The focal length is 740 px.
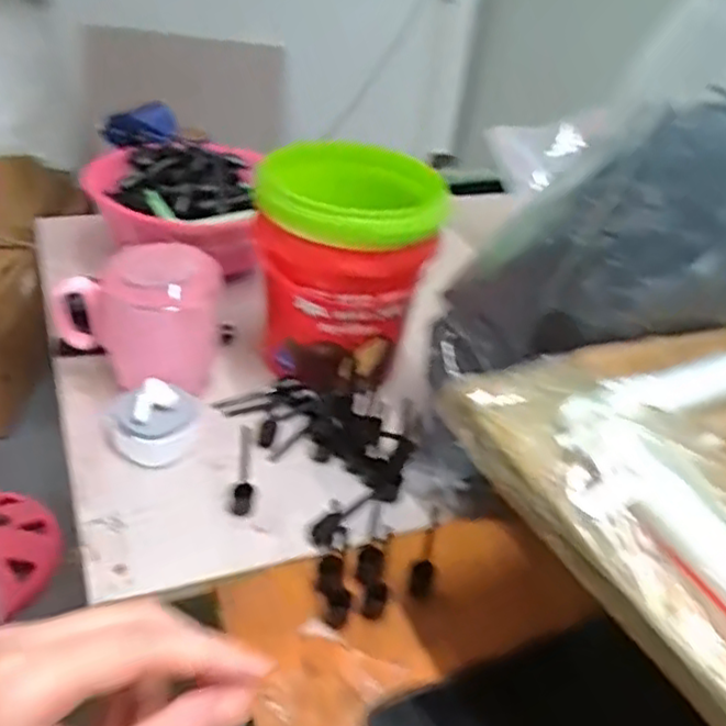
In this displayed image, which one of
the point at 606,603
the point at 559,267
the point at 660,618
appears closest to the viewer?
the point at 660,618

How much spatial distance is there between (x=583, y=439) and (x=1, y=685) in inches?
8.98

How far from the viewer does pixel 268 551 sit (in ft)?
1.420

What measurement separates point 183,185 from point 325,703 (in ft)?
1.489

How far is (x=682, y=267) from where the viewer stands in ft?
1.317

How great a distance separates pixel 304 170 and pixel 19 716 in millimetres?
427

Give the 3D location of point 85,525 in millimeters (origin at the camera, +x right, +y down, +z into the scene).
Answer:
(-162, 95, 432)

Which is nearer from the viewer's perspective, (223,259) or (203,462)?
(203,462)

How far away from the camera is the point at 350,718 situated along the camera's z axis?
349 millimetres

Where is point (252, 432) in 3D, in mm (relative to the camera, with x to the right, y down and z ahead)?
(-75, 47, 504)

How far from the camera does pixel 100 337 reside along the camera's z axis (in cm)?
53.4

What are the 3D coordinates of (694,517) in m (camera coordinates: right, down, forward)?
(0.124, 0.058, 0.279)

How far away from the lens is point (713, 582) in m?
0.256

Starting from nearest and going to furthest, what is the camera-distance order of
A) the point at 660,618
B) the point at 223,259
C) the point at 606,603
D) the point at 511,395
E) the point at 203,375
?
the point at 660,618 → the point at 606,603 → the point at 511,395 → the point at 203,375 → the point at 223,259

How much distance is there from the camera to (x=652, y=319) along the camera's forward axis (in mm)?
417

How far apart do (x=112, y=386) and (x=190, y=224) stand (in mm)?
158

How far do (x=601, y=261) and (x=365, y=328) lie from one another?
0.186 m

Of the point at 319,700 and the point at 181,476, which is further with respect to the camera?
the point at 181,476

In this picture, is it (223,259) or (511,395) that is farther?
(223,259)

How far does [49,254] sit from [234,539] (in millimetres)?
453

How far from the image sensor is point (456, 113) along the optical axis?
1.763 m

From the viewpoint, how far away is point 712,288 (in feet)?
1.359

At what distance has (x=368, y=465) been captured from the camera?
489 mm
